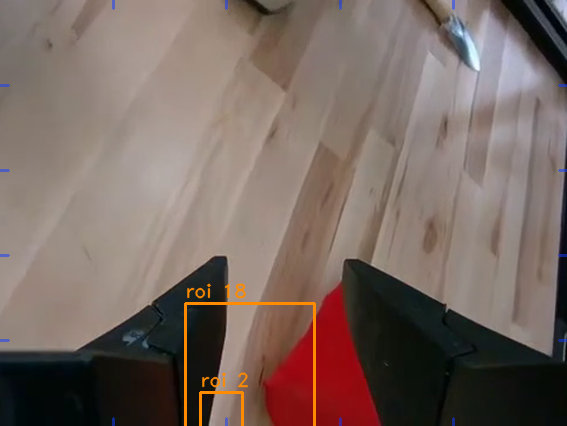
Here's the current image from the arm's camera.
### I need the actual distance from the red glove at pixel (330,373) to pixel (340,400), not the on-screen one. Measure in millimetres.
16 millimetres.

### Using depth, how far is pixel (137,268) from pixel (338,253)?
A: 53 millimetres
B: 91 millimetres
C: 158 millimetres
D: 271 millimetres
C: 158 millimetres

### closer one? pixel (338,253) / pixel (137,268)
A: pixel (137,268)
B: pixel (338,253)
A: pixel (137,268)

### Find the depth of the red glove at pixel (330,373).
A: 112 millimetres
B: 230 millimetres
B: 230 millimetres

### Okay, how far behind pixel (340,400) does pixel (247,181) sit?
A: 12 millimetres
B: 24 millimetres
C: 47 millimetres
C: 47 millimetres

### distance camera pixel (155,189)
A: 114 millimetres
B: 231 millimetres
B: 231 millimetres

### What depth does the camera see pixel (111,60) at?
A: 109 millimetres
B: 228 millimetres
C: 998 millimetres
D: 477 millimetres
B: 228 millimetres

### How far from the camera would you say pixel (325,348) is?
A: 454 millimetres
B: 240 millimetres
B: 240 millimetres

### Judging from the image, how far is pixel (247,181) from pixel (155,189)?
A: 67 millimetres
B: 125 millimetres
A: 67 millimetres

